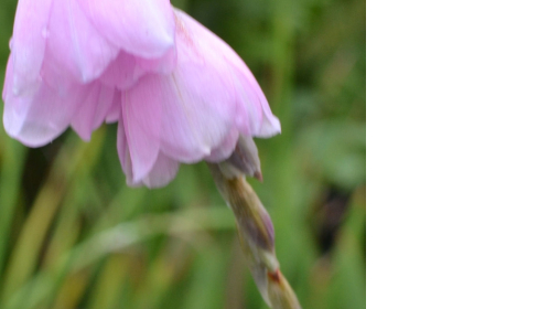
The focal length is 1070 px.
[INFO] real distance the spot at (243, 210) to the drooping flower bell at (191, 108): 2 centimetres
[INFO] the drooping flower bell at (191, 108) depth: 18 centimetres
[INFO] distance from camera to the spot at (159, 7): 17 centimetres
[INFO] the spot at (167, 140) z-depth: 18 centimetres
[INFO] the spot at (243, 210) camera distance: 18 centimetres
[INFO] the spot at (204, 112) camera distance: 18 centimetres
